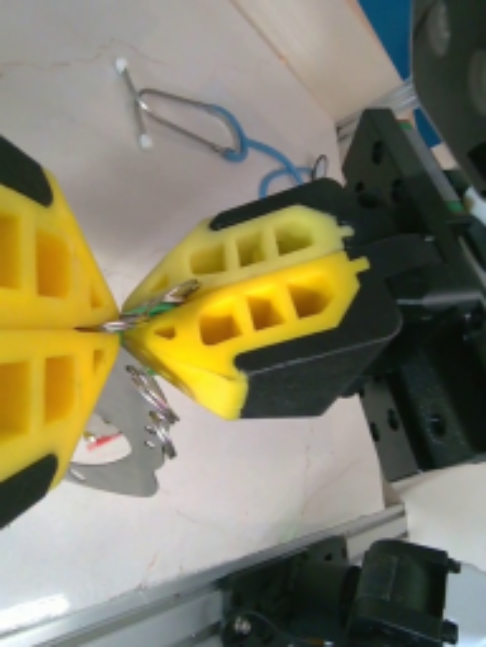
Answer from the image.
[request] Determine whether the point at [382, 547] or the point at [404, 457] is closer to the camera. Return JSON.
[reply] {"result": "point at [404, 457]"}
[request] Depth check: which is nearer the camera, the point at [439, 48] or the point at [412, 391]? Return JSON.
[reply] {"result": "point at [439, 48]"}
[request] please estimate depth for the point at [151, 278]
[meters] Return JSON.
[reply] {"result_m": 0.110}
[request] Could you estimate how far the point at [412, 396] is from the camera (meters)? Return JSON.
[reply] {"result_m": 0.117}
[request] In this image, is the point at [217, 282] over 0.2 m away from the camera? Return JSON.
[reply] {"result": false}
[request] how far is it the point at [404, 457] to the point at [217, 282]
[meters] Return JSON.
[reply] {"result_m": 0.077}
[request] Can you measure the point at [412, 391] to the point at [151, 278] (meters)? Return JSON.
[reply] {"result_m": 0.082}
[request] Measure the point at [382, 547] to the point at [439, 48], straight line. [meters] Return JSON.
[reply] {"result_m": 0.355}
